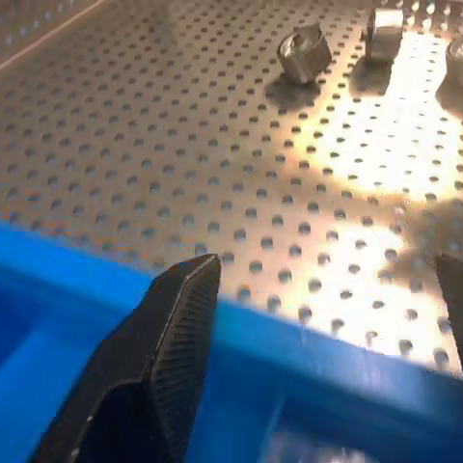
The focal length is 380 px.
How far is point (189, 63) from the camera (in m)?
0.300
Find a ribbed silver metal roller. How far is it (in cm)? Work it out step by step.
Location: (303, 52)
Edge pixels: (295, 31), (314, 78)
Span in the image = sqrt((314 - 295)^2 + (78 - 31)^2) = 51 px
Actual span: about 3.6 cm
Distance = focal length * actual span / span in the image = 380 * 3.6 / 51 = 26.8 cm
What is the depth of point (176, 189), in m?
0.218
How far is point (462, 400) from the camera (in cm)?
8.9
